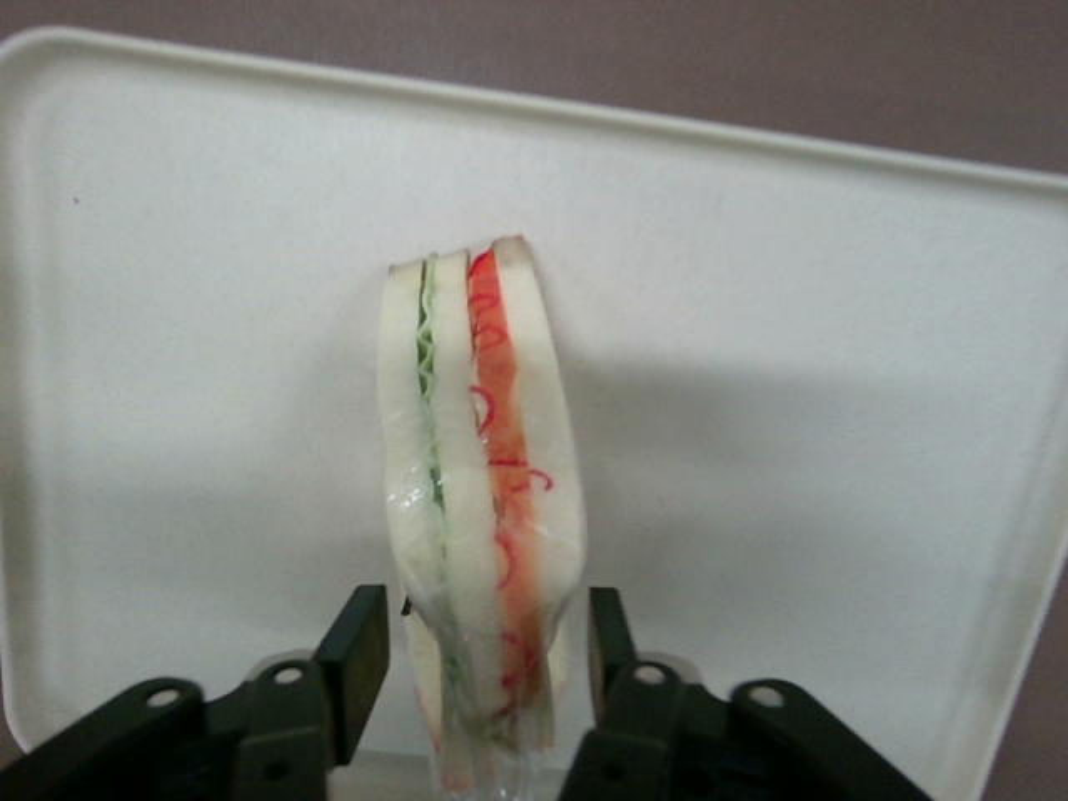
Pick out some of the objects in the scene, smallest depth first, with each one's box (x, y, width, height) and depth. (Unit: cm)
1. wrapped sandwich: [379, 237, 205, 562]; 15.1 cm
2. white tray: [0, 30, 1068, 769]; 22.5 cm

